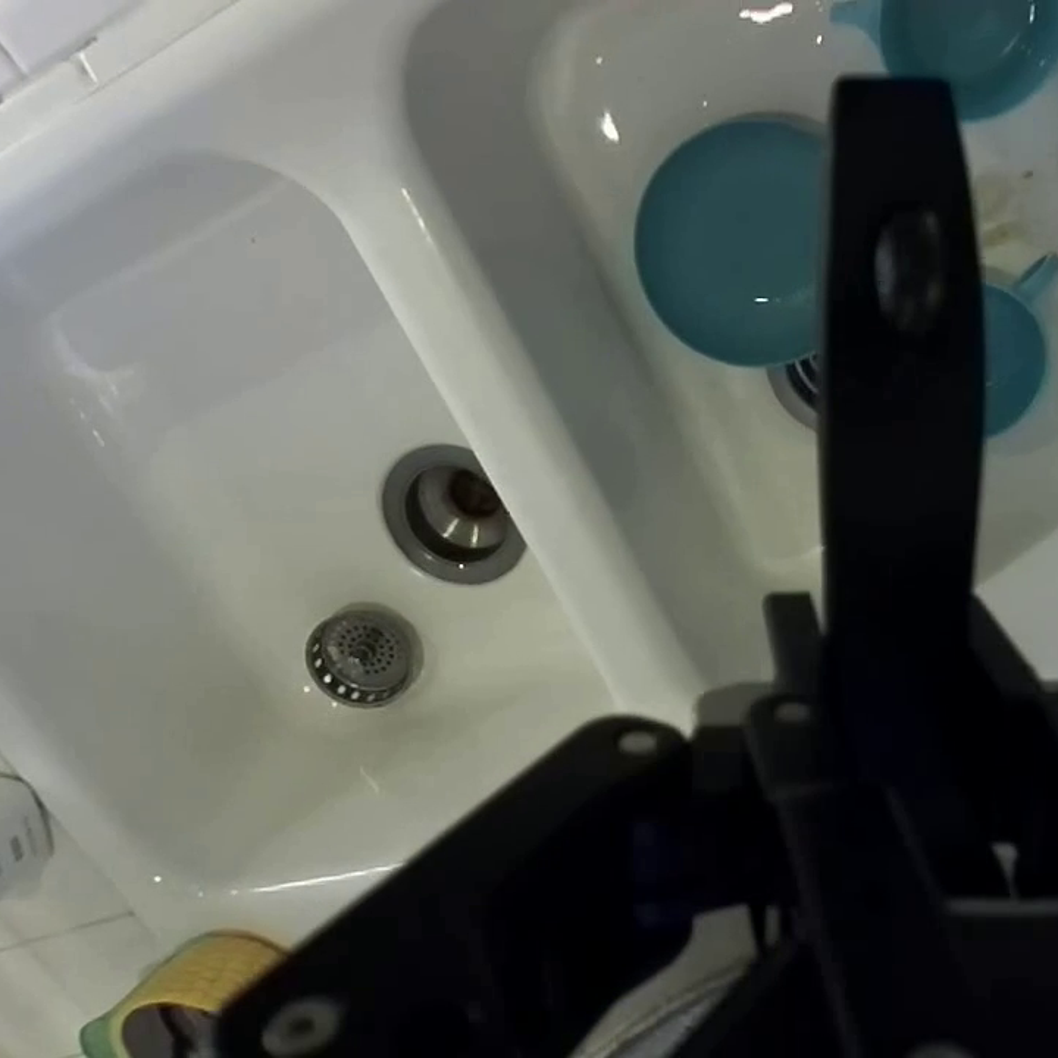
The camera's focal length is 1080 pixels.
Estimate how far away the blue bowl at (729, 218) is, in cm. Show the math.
Real span ≈ 14.0 cm
Edge pixels: (723, 361), (731, 120)
Span in pixels = √((731 - 723)² + (361 - 120)²) = 241 px
Distance from the camera = focal length × real span / span in pixels = 1080 × 14.0 / 241 = 62.7 cm
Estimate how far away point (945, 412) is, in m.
0.13
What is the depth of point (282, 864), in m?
0.74
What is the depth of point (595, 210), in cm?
67.2
